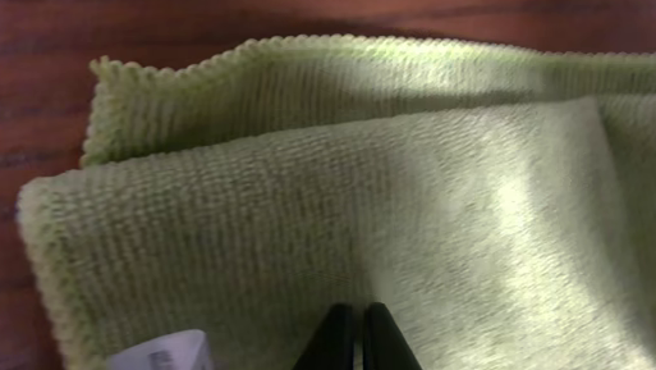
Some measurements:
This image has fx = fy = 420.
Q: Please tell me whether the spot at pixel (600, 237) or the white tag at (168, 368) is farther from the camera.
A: The spot at pixel (600, 237)
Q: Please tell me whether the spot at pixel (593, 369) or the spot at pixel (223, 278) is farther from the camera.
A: The spot at pixel (593, 369)
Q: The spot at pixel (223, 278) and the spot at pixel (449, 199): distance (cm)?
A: Approx. 5.3 cm
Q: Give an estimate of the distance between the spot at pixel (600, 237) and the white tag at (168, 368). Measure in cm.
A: Approx. 11.3 cm
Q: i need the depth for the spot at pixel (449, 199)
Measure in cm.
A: Approx. 9.6 cm
